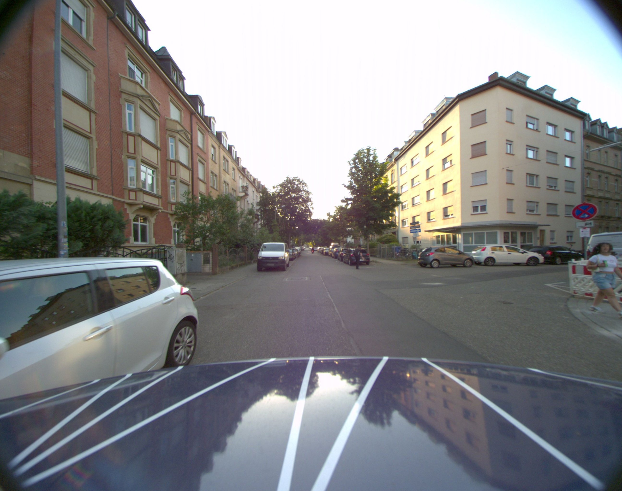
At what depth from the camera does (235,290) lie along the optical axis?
28.4 feet

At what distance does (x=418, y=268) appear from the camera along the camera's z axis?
51.7 ft

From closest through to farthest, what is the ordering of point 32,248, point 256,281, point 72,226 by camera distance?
point 32,248
point 72,226
point 256,281

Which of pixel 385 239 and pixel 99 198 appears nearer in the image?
pixel 99 198

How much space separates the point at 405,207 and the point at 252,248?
27.1m

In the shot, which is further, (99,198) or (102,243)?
(99,198)

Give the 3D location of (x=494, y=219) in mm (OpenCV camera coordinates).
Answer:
(16946, -2677, 20324)

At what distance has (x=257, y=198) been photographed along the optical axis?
50788mm

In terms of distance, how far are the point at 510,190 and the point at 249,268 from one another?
24903 millimetres

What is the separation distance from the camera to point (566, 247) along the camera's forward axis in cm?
2452

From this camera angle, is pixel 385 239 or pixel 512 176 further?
pixel 385 239

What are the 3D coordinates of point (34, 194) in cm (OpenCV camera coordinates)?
(-1148, -220, 904)

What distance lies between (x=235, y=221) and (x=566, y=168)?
3576 centimetres

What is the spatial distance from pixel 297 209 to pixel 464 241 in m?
23.6

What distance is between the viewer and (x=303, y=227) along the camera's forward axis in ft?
130

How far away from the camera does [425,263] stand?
587 inches

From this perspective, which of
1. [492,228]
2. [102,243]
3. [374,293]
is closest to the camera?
[102,243]

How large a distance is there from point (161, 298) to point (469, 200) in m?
26.2

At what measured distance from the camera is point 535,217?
2220 centimetres

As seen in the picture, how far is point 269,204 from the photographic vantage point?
41547mm

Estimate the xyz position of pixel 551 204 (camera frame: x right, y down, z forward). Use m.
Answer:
(25.87, -4.73, 23.58)

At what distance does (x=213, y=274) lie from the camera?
12.5 metres

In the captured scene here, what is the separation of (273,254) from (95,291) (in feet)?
41.1
